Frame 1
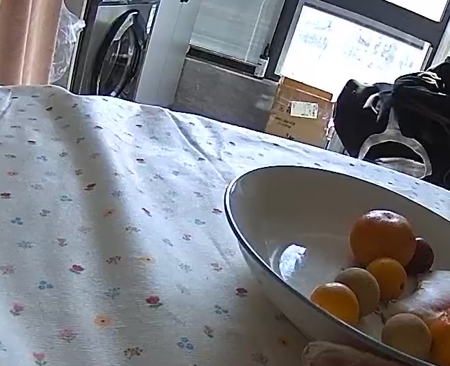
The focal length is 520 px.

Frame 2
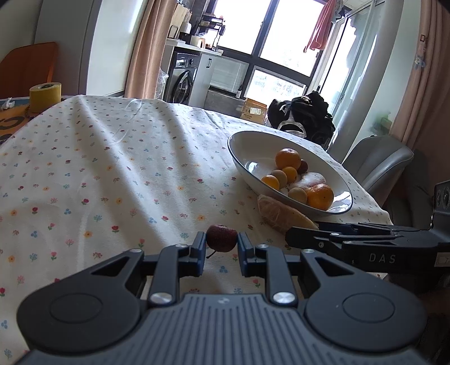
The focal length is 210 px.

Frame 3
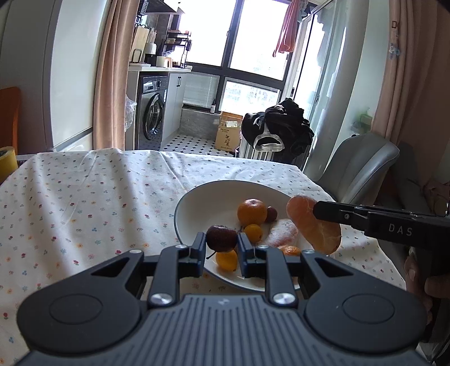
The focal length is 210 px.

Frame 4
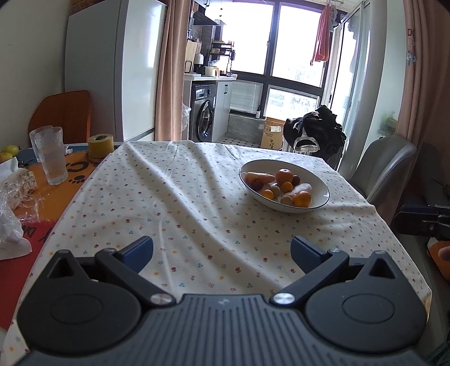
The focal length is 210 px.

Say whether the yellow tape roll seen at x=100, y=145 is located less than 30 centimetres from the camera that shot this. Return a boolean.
False
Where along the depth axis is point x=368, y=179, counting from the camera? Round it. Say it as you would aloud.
One hundred fifteen centimetres
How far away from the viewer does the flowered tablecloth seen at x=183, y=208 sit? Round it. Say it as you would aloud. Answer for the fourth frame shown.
Thirty-seven centimetres
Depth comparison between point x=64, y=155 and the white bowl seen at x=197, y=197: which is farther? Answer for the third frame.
Point x=64, y=155
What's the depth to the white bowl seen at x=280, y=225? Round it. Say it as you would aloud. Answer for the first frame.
Thirty-two centimetres
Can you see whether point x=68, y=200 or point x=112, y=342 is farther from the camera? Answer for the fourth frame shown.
Point x=68, y=200
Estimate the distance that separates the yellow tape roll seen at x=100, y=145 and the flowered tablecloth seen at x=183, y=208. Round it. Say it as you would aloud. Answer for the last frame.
Thirty-five centimetres
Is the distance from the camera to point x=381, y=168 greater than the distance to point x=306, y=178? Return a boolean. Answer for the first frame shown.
True
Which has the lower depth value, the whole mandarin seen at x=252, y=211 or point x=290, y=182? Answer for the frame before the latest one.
The whole mandarin seen at x=252, y=211
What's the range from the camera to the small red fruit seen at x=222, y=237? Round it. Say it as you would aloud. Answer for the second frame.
Fourteen centimetres
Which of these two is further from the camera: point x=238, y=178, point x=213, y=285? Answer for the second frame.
Point x=238, y=178
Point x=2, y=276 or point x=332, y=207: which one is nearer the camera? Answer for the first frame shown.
Point x=2, y=276
